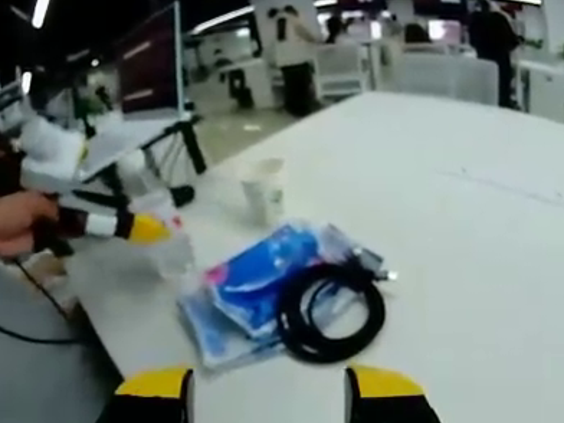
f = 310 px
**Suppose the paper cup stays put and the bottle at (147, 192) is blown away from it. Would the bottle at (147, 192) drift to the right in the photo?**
no

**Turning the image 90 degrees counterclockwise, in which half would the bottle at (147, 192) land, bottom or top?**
bottom

